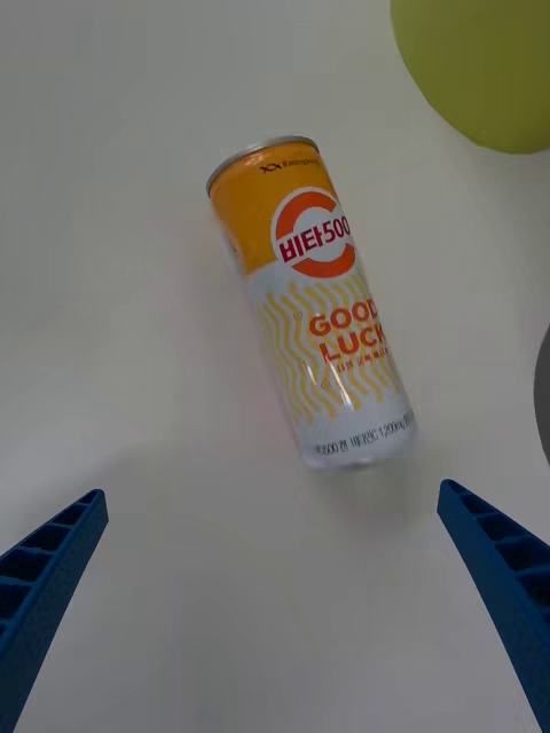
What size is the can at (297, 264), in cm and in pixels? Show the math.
Real size ≈ 12.9 cm
Opposite edges: (256, 145), (368, 463)
Size in pixels = √((368 − 256)² + (463 − 145)²) = 337 px
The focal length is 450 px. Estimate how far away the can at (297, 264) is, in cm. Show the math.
Distance from the camera = focal length × real size / size in pixels = 450 × 12.9 / 337 = 17.2 cm
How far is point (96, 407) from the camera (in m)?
0.188
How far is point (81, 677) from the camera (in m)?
0.175
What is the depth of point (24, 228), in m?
0.186
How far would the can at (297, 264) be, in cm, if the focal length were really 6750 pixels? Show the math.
Distance from the camera = focal length × real size / size in pixels = 6750 × 12.9 / 337 = 258.4 cm
